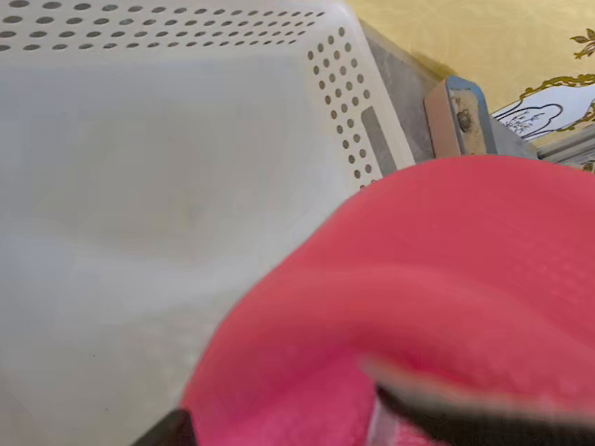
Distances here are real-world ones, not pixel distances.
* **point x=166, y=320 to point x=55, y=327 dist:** 61 millimeters.
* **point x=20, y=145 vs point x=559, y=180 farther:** Point x=20, y=145.
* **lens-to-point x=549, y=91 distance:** 678 millimeters.
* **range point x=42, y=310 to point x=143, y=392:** 73 millimeters.
